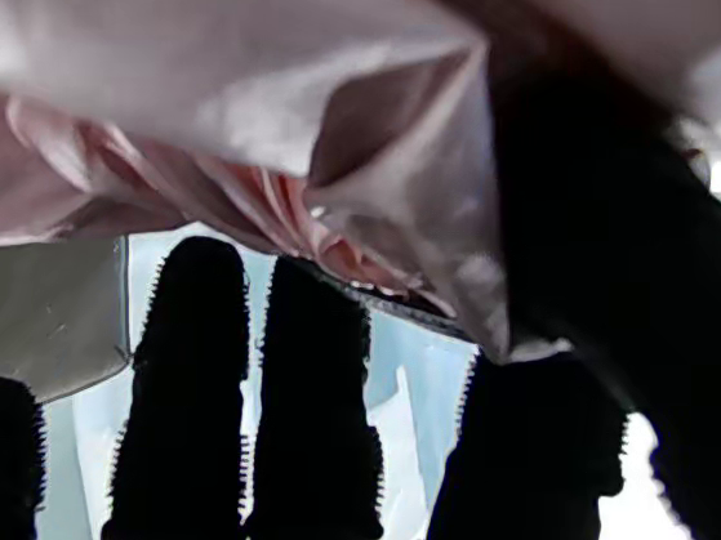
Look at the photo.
### For this image, determine the depth of point (x=78, y=340).
A: 1.258 m
B: 0.575 m
B

### Checking: how far is point (x=87, y=367) from my camera right now?
A: 0.317 m
B: 0.587 m
B

### Give me the range from the camera to point (x=53, y=315).
A: 0.367 m
B: 0.241 m
C: 0.560 m
D: 0.158 m
C

### How far is point (x=56, y=271) from where the picture was taken?
A: 0.553 m
B: 1.133 m
A

### If I drew a straight line from point (x=87, y=367) to point (x=56, y=271), how long would it be?
A: 0.089 m
B: 0.063 m
A

### What's the depth of point (x=17, y=340) in this frame?
A: 0.383 m
B: 0.271 m
C: 0.540 m
C

